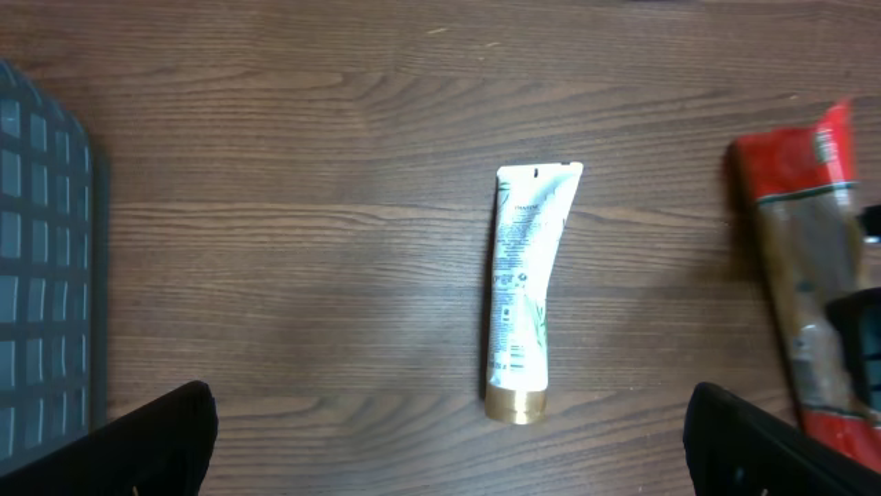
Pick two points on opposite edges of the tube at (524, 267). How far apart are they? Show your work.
Actual span ≈ 21.0 cm
Endpoints: (500, 421), (541, 164)
Span in pixels = √((541 - 500)² + (421 - 164)²) = 260 px
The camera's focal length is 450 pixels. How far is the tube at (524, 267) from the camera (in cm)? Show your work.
Depth = focal length · actual span / span in pixels = 450 · 21.0 / 260 = 36.3 cm
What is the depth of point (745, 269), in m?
0.414
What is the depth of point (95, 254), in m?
0.358
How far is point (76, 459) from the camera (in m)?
0.065
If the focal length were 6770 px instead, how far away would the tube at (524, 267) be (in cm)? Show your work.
Depth = focal length · actual span / span in pixels = 6770 · 21.0 / 260 = 546.8 cm
